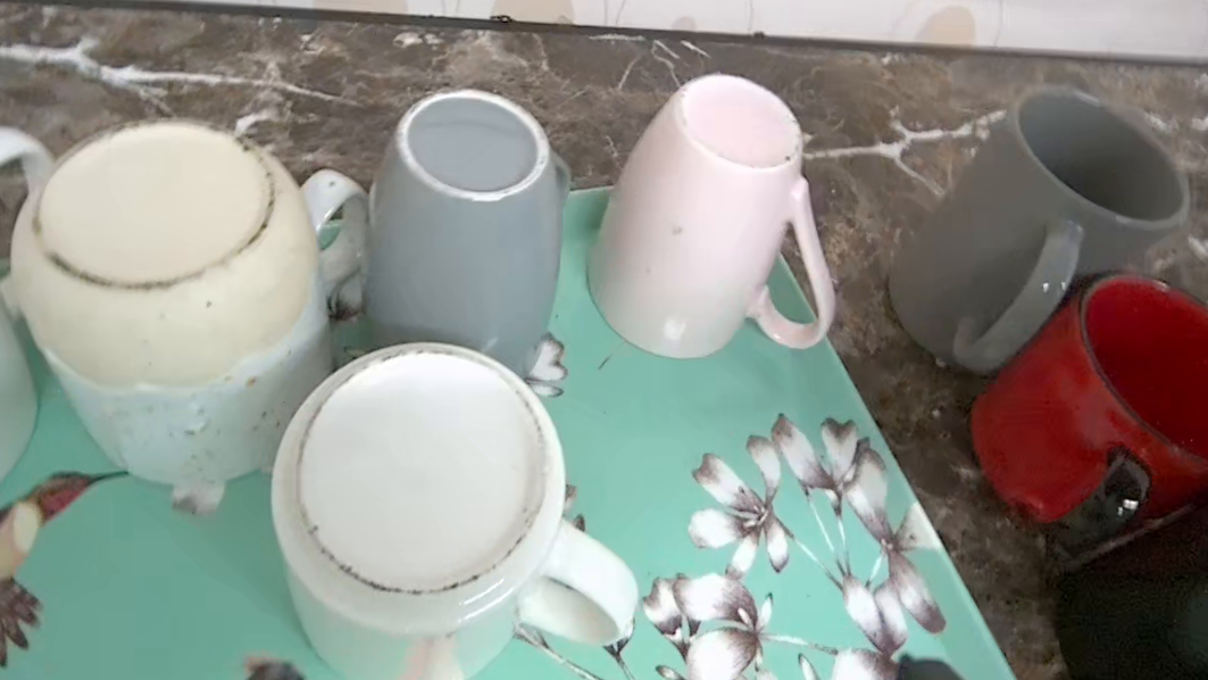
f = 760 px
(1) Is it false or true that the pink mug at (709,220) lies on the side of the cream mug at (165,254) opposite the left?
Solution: true
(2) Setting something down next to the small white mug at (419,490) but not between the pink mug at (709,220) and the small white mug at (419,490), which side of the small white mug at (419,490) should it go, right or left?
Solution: left
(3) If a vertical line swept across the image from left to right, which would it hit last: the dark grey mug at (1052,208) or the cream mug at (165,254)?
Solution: the dark grey mug
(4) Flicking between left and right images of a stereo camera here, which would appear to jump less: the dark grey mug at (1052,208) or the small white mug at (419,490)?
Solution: the dark grey mug
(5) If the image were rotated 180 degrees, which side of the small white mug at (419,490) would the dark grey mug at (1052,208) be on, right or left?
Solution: left
